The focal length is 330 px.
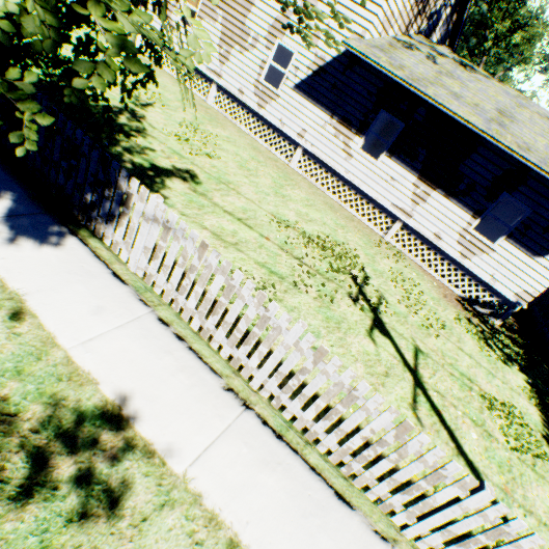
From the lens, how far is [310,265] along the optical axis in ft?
26.3

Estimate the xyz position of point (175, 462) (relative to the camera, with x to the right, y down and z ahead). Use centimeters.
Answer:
(-96, 183, 318)

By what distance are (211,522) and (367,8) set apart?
14.5 metres

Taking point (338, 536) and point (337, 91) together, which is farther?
point (337, 91)

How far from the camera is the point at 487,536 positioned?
3301 millimetres

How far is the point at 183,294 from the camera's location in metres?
4.57

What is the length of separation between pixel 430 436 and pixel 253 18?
15.4 meters

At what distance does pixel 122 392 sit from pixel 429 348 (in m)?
6.94

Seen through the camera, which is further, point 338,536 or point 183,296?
point 183,296

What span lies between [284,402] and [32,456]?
8.54ft

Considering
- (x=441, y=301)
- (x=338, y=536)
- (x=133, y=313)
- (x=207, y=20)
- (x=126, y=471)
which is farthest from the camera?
(x=207, y=20)

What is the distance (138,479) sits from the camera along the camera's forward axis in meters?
2.92

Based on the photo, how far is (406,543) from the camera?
3.66m

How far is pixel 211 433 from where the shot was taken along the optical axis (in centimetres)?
358

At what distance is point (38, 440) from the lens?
2806 mm

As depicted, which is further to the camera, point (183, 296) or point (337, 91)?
point (337, 91)

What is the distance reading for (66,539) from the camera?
7.95 feet

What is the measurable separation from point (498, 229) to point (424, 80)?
40.9 feet

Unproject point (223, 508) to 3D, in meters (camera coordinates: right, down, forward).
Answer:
(-0.48, 2.22, 3.07)

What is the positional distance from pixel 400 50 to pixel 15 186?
13039mm

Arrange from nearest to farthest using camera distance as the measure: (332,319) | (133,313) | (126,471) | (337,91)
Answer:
(126,471), (133,313), (332,319), (337,91)

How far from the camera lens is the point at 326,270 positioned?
27.0 feet

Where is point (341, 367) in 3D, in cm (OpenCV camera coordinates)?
(118, 163, 569)
